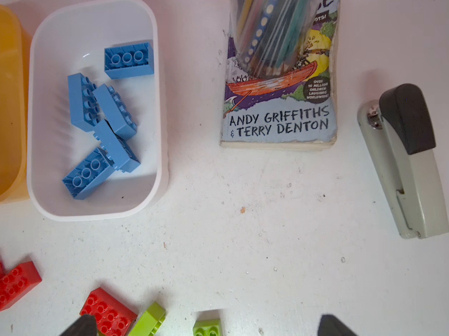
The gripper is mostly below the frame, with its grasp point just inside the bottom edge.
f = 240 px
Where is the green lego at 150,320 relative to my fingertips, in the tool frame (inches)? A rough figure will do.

2 in left, 6 in down, 5 in forward

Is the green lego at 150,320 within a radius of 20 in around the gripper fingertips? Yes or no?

Yes

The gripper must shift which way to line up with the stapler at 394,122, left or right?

Right

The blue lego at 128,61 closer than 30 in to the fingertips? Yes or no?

Yes

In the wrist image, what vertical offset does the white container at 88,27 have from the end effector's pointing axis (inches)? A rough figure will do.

5 in up

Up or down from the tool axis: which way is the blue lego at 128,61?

Up

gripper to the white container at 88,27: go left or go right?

Left

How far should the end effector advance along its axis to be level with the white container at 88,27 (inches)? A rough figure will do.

Around 12 in

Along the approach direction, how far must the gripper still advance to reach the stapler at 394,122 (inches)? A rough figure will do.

Around 7 in

